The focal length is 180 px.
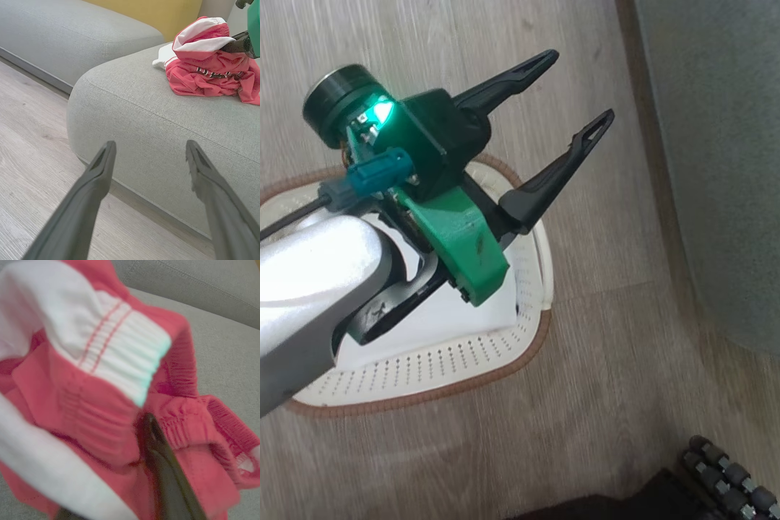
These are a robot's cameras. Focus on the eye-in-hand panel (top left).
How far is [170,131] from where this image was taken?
1.097 feet

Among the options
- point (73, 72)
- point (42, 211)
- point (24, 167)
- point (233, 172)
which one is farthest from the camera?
point (73, 72)

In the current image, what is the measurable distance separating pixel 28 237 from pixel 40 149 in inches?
11.49

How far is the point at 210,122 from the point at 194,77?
3.98 inches

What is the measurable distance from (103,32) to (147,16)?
0.514 m

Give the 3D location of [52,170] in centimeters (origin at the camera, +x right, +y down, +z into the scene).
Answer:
(-25.0, 13.2, 61.8)

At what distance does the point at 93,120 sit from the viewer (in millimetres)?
420

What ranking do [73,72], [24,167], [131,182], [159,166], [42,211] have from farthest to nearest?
[73,72], [24,167], [42,211], [131,182], [159,166]

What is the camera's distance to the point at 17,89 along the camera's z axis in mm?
932

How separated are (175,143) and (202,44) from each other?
7.85 inches

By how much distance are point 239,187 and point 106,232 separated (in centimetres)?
36.6

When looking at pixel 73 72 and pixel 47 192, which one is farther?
pixel 73 72

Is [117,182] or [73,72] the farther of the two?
[73,72]

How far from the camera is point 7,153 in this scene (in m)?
0.647

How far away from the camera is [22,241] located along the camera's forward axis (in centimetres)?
46.0

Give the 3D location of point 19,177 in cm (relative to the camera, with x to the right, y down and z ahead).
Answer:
(-33.5, 14.3, 58.7)

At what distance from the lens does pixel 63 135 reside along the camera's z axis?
0.738 meters

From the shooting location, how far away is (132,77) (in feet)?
1.349

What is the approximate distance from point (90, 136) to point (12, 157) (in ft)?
1.174

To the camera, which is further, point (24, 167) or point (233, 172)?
point (24, 167)

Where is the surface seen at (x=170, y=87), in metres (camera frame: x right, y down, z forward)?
(0.089, -0.094, 0.385)

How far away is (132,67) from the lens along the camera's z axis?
0.445 m

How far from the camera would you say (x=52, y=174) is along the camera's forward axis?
608mm
